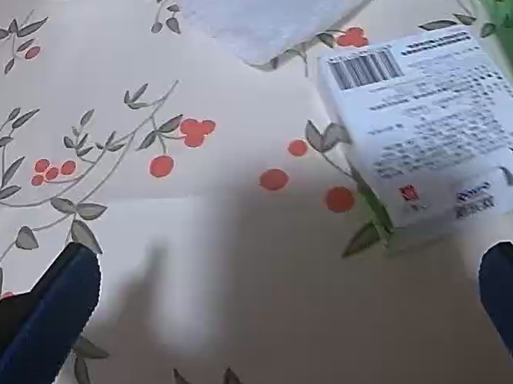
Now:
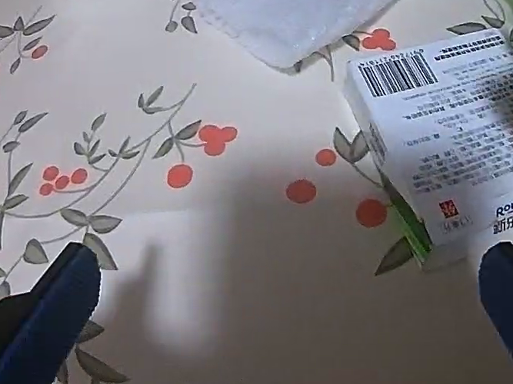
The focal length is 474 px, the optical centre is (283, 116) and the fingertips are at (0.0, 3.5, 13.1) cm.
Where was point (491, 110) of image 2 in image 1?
[454, 102]
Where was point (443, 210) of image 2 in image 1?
[403, 195]
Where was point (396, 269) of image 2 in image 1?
[362, 252]
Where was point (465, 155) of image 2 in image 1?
[427, 143]
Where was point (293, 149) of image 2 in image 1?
[267, 140]
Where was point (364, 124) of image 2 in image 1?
[334, 116]
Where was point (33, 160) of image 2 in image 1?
[25, 153]
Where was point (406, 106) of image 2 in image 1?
[372, 98]
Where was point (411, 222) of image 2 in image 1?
[375, 207]
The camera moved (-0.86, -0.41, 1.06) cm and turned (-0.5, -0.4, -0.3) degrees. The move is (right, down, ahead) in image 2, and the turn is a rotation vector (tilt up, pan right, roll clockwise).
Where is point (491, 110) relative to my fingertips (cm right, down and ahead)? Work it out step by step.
Same point in image 1: (454, 102)
Lens distortion: too large to triangulate
Estimated depth: about 15.1 cm
Right of the camera: about 7.1 cm
Down from the camera: about -0.2 cm
Offset = (right, down, depth) - fingertips = (7.1, -0.2, 15.1) - (0.0, 3.5, 13.1) = (7.1, -3.7, 2.0) cm
Is that point where the fingertips would close? no
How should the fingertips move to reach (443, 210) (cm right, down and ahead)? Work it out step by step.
Same point in image 1: (403, 195)
Lens distortion: too large to triangulate
Estimated depth: about 13.1 cm
Right of the camera: about 4.7 cm
Down from the camera: about 2.7 cm
Offset = (right, down, depth) - fingertips = (4.7, 2.7, 13.1) - (0.0, 3.5, 13.1) = (4.7, -0.8, 0.0) cm
Is that point where the fingertips would close? maybe
